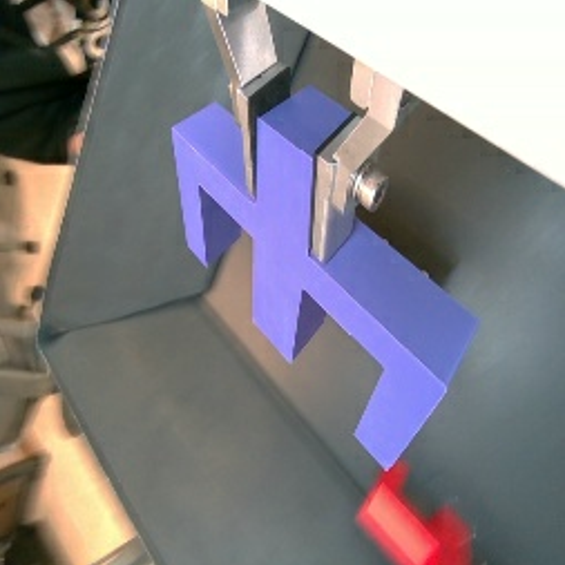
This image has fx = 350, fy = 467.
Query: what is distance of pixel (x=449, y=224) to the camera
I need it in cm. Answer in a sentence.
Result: The depth is 37.4 cm.
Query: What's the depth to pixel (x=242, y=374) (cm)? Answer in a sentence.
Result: Its depth is about 48.9 cm.
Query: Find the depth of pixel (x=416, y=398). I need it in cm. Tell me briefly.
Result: Close to 13.2 cm.
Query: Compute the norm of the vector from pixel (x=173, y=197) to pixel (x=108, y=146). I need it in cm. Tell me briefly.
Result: Best guess: 9.5 cm.
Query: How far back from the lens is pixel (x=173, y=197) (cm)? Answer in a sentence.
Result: It's 42.3 cm away.
